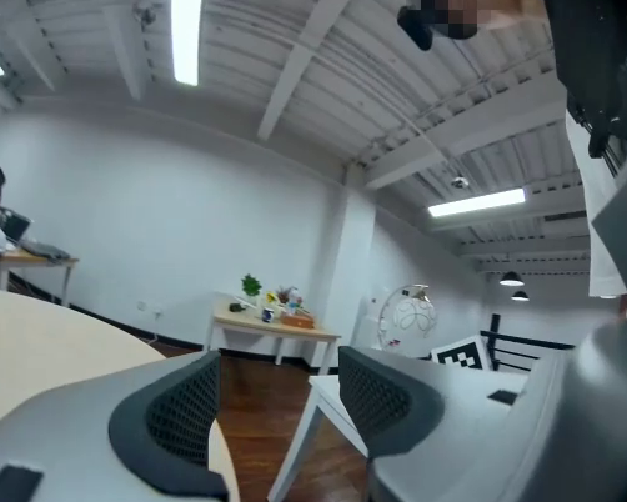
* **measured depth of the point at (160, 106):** 147 cm.
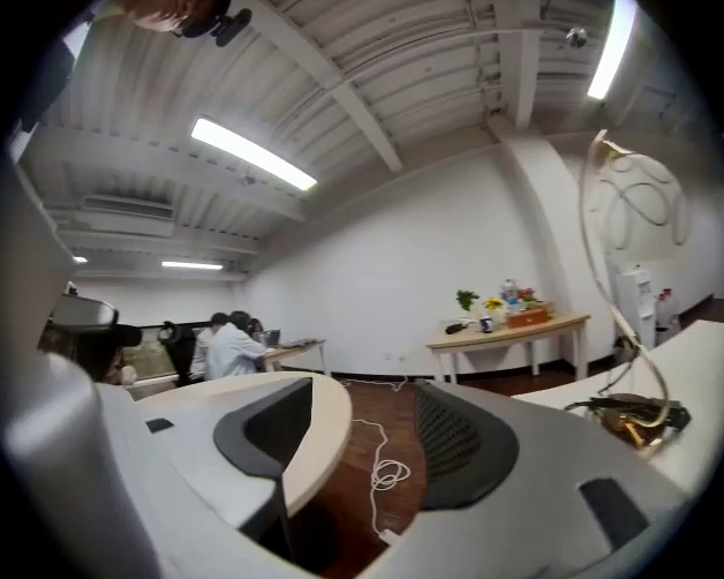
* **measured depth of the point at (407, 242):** 206 cm.
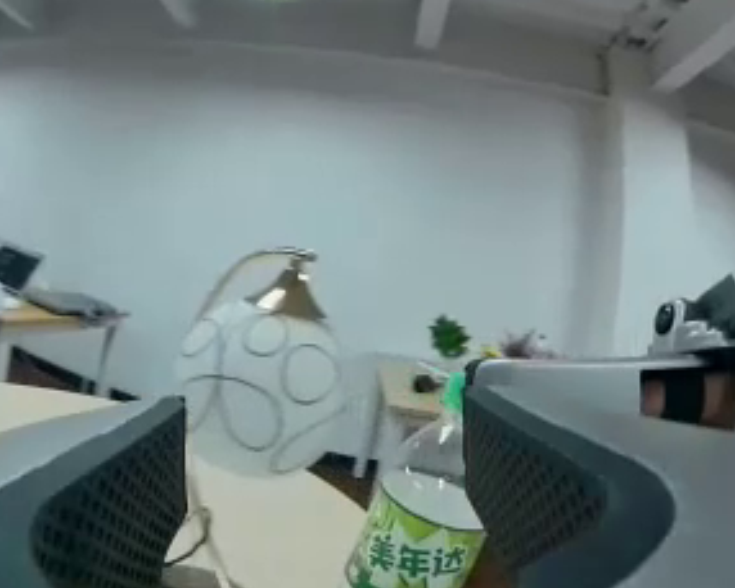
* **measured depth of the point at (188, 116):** 225 cm.
